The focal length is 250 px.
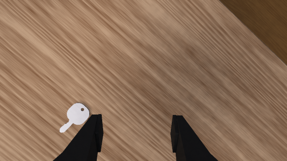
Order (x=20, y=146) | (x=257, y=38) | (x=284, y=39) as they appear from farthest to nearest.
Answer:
(x=284, y=39) > (x=257, y=38) > (x=20, y=146)

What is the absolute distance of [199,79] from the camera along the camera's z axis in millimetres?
335

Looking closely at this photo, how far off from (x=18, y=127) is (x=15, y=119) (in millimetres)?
11

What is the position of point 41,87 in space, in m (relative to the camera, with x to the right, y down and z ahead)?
(-0.124, 0.009, 0.310)

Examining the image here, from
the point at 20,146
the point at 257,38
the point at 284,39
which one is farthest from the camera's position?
the point at 284,39

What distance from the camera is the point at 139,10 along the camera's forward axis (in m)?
0.324

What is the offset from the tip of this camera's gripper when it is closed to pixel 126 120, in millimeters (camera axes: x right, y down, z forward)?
(-17, 25, 173)

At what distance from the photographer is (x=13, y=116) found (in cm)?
30.6

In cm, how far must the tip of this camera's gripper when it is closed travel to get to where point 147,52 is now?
18.6

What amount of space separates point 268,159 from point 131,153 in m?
0.189

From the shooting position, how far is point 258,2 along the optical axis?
1237 millimetres

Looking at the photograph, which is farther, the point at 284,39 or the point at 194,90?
the point at 284,39

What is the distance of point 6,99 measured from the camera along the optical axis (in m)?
0.305

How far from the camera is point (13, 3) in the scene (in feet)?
1.000

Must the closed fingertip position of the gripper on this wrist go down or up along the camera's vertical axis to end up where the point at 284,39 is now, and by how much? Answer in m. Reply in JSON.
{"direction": "up", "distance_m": 0.232}

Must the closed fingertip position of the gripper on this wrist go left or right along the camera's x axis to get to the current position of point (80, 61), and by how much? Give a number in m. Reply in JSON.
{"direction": "left", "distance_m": 0.074}

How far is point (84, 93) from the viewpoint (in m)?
0.317

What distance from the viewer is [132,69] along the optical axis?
0.324 m

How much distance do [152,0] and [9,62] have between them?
191 mm

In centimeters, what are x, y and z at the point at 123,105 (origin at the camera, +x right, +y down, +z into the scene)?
(-2.5, 3.2, 32.3)

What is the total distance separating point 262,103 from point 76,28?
0.266 metres

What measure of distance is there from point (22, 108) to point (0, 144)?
5.1 centimetres

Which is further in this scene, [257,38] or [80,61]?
[257,38]

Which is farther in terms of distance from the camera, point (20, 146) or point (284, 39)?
point (284, 39)

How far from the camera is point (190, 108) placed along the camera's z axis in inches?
13.15

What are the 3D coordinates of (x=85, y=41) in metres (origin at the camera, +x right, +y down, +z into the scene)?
(-0.072, -0.049, 0.316)

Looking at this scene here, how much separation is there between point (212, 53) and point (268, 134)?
0.448ft
